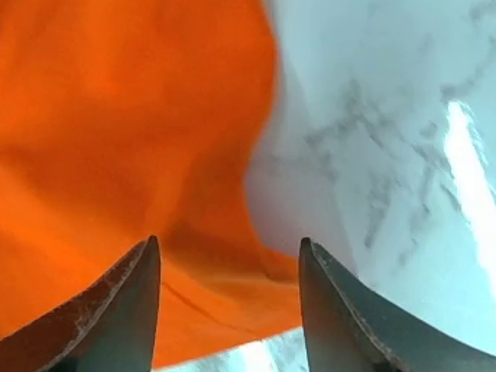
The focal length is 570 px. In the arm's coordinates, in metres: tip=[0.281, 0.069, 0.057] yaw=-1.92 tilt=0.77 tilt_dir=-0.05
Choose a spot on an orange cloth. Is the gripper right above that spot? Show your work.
Orange cloth: pixel (26, 55)
Spot straight below the gripper: (264, 222)
Error right in the image ≈ -0.080 m
Error up in the image ≈ 0.057 m
Image right, in the arm's axes = (cos(yaw), sin(yaw)) = (cos(-1.92), sin(-1.92)) = (-0.342, -0.940)
Image up, in the arm's axes = (-sin(yaw), cos(yaw)) = (0.940, -0.342)
Move = error right × image right + error up × image up = -0.080 × (-0.342, -0.940) + 0.057 × (0.940, -0.342) = (0.081, 0.056) m
New position = tip + move = (0.281, 0.069) + (0.081, 0.056) = (0.362, 0.125) m
Distance to move = √(0.081² + 0.056²) = 0.098 m
Lined up (within 0.02 m)? 0.098 ≥ 0.02, so no
